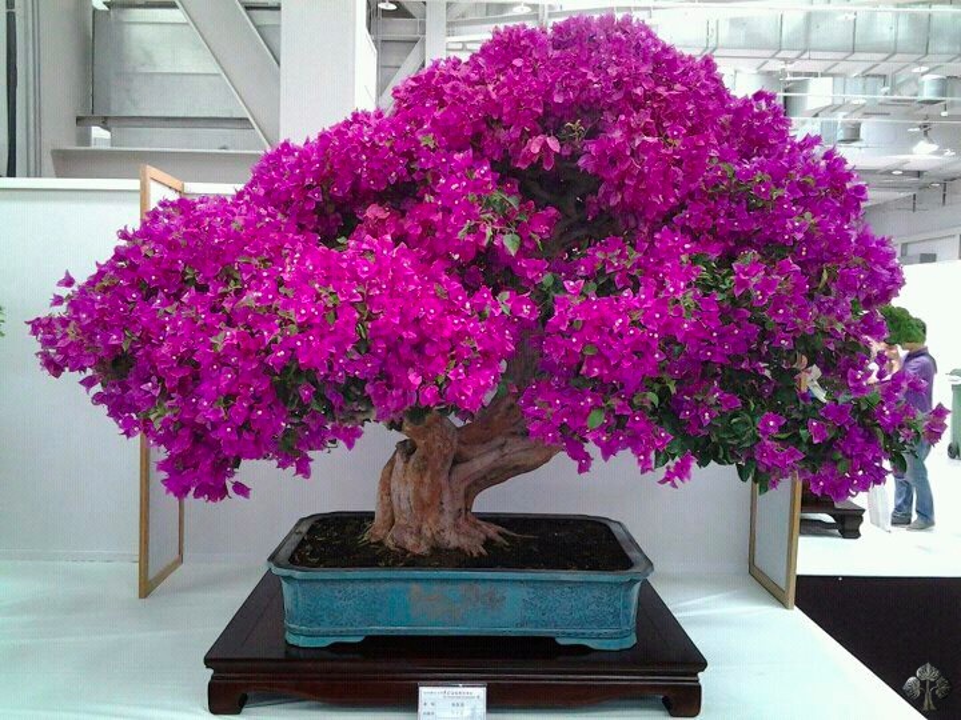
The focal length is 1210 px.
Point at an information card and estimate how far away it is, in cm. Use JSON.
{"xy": [453, 703], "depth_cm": 203.3}
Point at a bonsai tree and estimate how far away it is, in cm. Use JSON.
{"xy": [511, 290], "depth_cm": 192.0}
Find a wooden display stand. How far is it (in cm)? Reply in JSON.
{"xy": [449, 660], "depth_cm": 207.2}
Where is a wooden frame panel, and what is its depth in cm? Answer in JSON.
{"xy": [146, 454], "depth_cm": 254.9}
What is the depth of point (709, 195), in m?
1.969
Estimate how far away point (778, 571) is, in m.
2.648
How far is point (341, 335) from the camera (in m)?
1.767
